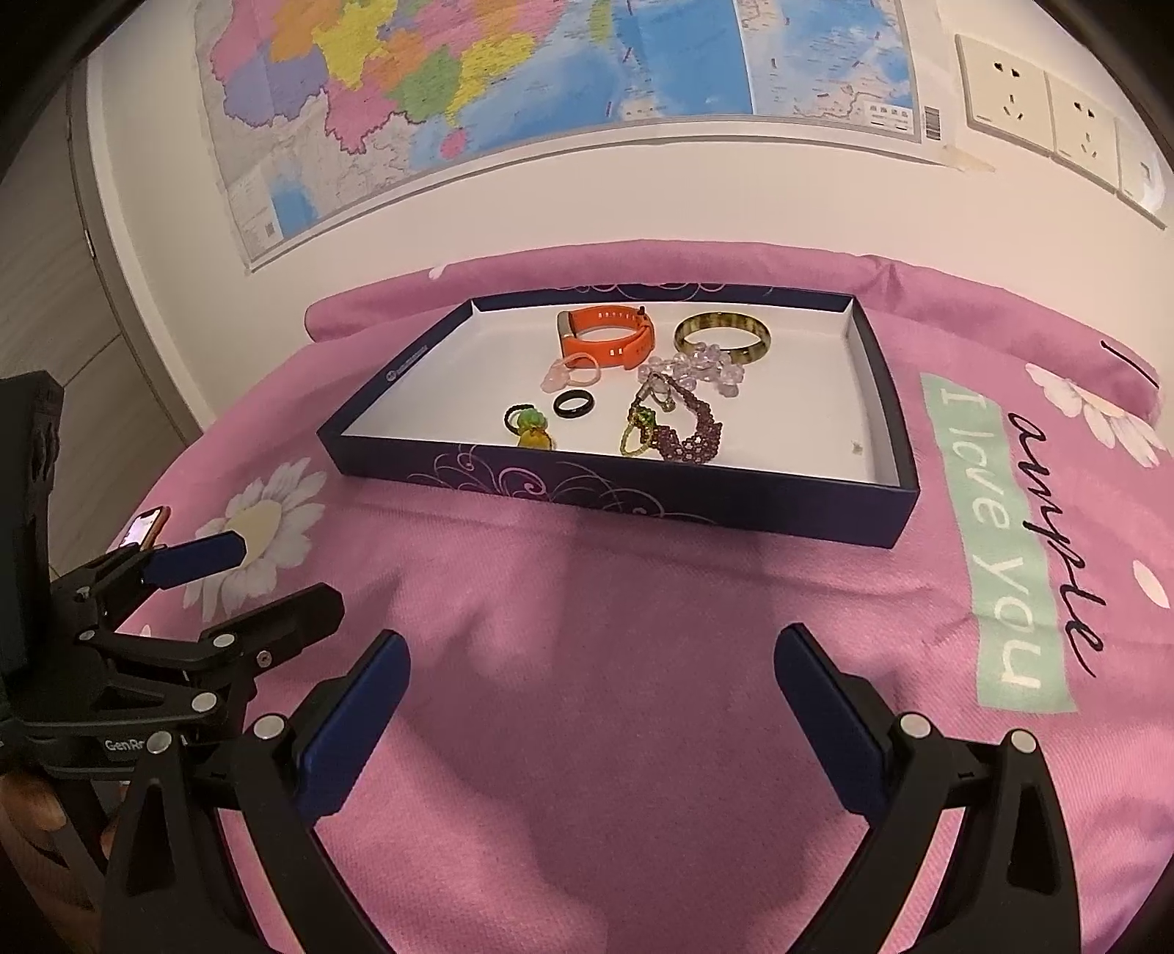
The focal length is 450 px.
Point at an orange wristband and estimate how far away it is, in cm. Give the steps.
Location: (629, 352)
Edges: (560, 337), (654, 337)
Span in the image = 654 - 560 = 94 px
Real span ≈ 5.6 cm
Depth = focal length × real span / span in the image = 450 × 5.6 / 94 = 26.8 cm
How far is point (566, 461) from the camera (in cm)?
17.1
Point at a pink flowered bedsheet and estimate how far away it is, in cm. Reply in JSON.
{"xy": [593, 770], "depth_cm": 11.6}
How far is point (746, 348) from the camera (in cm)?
23.8
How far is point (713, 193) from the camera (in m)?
0.289
